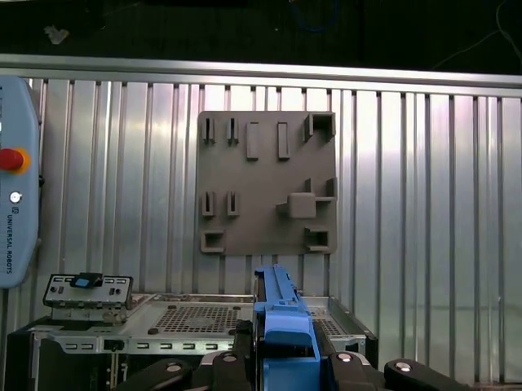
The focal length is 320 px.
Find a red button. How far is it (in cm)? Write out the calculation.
Location: (10, 159)
Edges: (11, 149), (11, 169)
Size in the image = 169 - 149 = 20 px
True size ≈ 2.7 cm
Depth = focal length * true size / size in the image = 320 * 2.7 / 20 = 43.2 cm
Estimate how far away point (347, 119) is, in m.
0.505
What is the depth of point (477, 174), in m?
0.513
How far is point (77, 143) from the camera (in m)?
0.484
